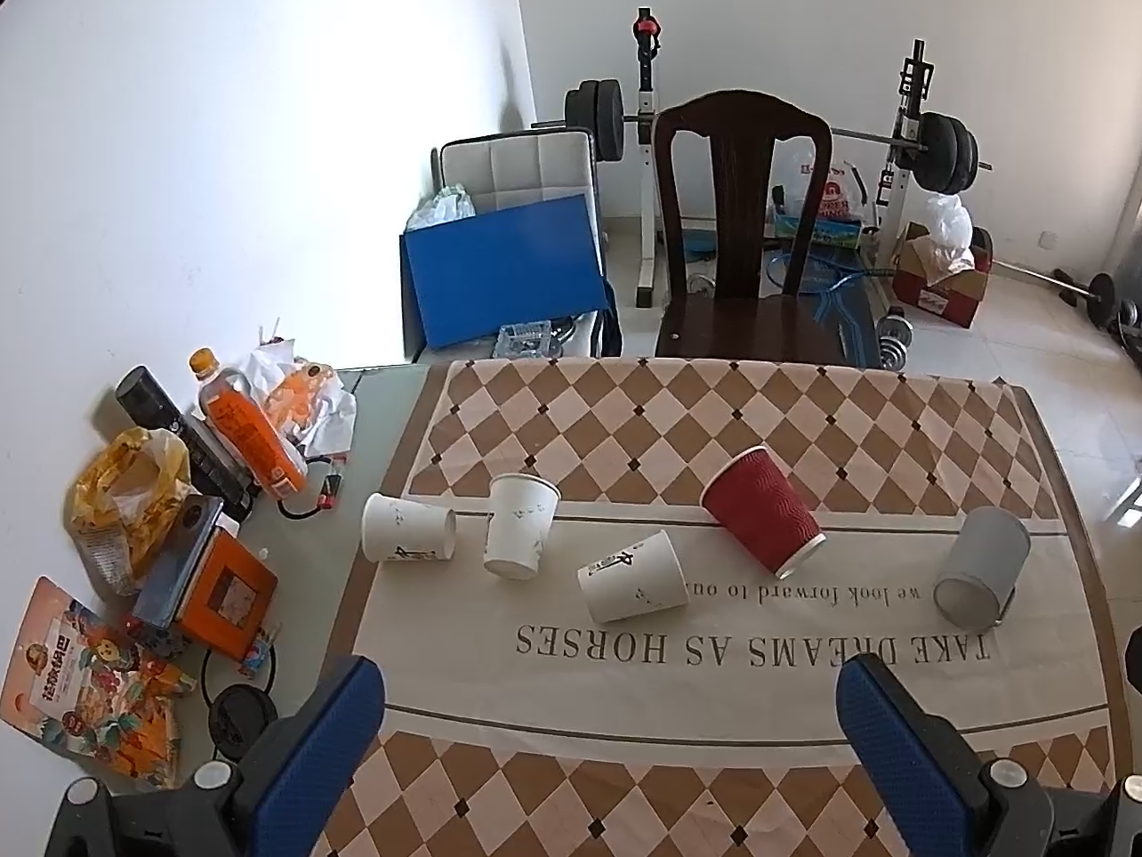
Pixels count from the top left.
- From the camera's view, which of the two is not the leftmost: the white paper cup near (407, 529) or the red ribbed cup near (760, 509)?
- The red ribbed cup
- For someone standing across from the camera and looking straight back at it, is the red ribbed cup near (760, 509) to the left or right of the grey mug?
- Right
- If a visual-servo error is the grey mug's pixel position minus the orange bottle near (248, 437)'s, does the x part of that error point left or right?
- Right
